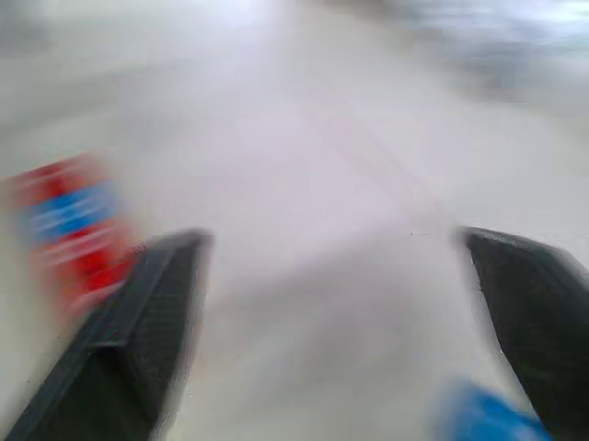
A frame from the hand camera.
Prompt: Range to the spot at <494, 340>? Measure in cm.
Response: around 8.6 cm

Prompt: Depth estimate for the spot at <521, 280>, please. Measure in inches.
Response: around 2.9 in

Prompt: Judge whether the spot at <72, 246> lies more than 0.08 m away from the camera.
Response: yes

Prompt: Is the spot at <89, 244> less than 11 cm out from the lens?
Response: no

